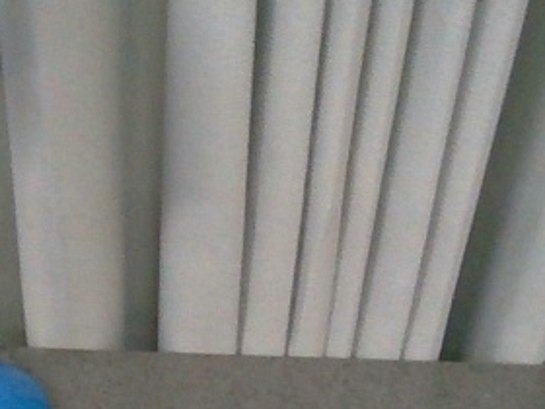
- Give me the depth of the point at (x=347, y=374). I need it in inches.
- Around 22.6 in.
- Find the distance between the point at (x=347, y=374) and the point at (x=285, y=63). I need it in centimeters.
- Approximately 23.3 cm.
